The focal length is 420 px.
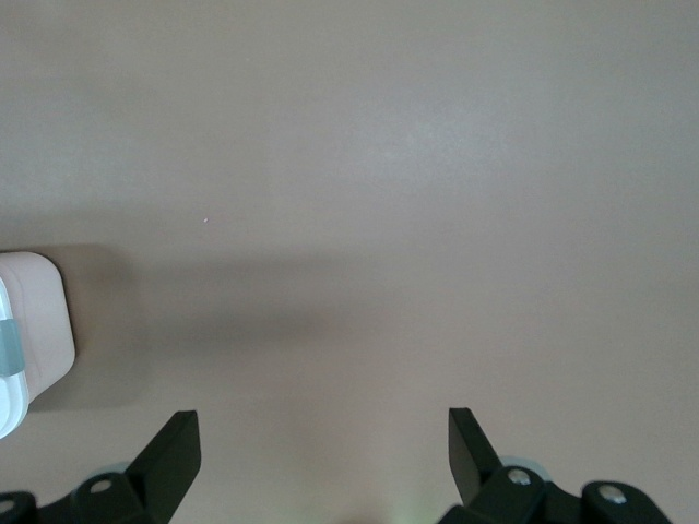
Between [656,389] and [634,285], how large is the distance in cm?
16.9

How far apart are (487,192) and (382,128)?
171 mm

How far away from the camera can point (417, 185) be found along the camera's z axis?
1.931 feet

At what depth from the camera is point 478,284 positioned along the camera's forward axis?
24.04 inches

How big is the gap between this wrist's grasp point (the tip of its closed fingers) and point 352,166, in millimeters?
465

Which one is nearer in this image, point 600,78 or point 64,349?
point 600,78

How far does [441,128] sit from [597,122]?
0.212 m

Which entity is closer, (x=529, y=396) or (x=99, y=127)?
(x=99, y=127)

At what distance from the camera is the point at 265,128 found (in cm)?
58.0

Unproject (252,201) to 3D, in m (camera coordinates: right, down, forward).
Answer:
(-0.140, -0.088, 0.597)

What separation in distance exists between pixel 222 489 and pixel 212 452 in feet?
0.221

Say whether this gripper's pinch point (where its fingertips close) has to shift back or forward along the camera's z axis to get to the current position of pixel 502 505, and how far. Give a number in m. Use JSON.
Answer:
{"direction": "back", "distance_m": 0.068}

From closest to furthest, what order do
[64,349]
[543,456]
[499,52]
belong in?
1. [499,52]
2. [64,349]
3. [543,456]

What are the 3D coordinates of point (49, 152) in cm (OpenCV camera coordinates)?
(-42.7, -15.8, 59.1)

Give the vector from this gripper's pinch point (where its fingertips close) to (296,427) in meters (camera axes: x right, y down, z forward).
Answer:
(-0.075, 0.195, 0.491)

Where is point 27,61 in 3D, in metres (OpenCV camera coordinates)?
(-0.441, -0.275, 0.571)

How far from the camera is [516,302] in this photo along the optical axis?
24.17 inches

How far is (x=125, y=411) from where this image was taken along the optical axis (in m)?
0.657

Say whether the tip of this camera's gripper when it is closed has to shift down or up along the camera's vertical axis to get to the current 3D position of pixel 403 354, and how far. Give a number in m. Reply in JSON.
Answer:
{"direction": "down", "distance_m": 0.075}

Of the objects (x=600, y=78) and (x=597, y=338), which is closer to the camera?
(x=600, y=78)

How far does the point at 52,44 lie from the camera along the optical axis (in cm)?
56.6

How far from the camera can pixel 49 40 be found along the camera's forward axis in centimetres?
56.6

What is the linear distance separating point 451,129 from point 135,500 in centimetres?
56.2

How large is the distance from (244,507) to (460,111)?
69.2 cm

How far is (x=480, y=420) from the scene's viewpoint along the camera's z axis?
2.123 ft

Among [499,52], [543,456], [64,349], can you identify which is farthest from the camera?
[543,456]

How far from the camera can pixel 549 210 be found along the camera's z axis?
0.591 meters
